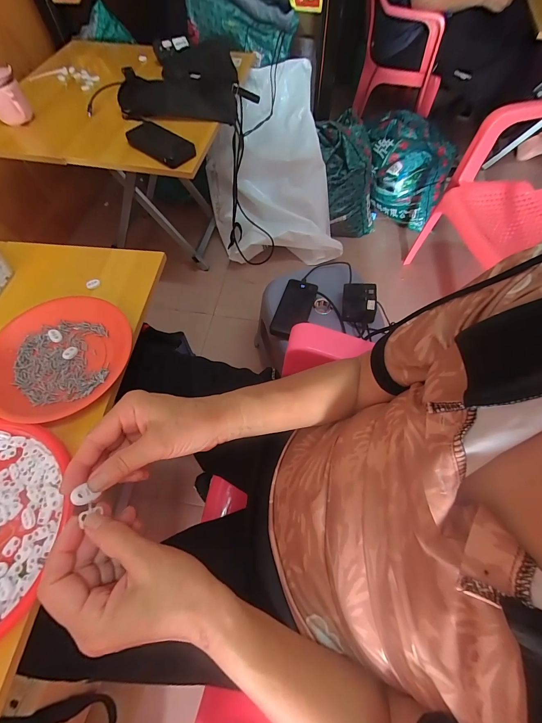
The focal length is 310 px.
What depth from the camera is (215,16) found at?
844 mm

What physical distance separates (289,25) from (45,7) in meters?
0.718

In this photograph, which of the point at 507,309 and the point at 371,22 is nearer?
the point at 507,309

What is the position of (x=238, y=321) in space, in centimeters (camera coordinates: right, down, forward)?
(-11.3, -13.6, 106.6)

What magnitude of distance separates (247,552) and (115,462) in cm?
26.6

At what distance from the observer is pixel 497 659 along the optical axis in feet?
0.561

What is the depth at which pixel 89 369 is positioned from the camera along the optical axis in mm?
439

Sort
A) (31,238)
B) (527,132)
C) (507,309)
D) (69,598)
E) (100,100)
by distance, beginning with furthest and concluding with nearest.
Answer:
(527,132), (31,238), (100,100), (507,309), (69,598)

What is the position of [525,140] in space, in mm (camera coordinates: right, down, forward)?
(948, -823, 1163)

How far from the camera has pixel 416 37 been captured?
98.1 centimetres

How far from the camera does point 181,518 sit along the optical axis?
78.5 cm

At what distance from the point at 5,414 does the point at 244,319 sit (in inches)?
29.76

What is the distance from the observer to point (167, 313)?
1039 mm

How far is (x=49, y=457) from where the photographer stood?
0.377 metres

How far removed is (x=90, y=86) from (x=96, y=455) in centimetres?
99.4

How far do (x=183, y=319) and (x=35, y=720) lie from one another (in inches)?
35.34

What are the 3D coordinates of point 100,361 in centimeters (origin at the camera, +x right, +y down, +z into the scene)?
(-24.7, 0.0, 45.1)

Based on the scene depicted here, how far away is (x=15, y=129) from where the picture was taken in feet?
2.309

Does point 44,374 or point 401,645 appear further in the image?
point 44,374

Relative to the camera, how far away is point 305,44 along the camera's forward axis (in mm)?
1195

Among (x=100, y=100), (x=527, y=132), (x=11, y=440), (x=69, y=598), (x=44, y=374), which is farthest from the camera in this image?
(x=527, y=132)

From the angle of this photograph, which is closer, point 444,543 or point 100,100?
point 444,543

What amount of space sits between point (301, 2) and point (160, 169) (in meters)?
0.614
